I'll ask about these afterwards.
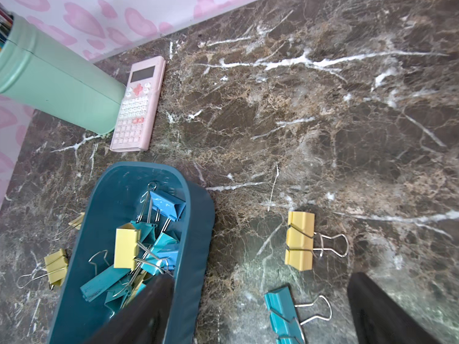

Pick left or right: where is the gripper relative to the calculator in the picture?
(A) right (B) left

A

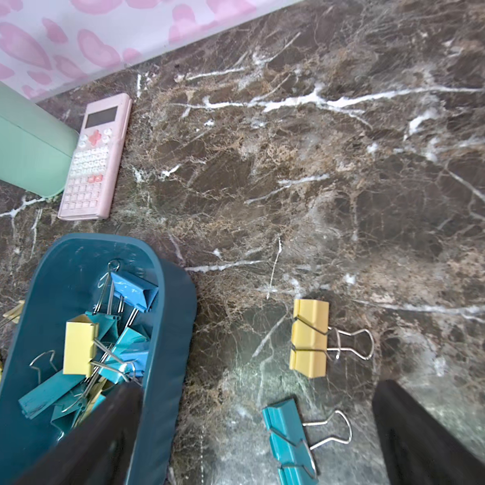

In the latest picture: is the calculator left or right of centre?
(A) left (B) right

A

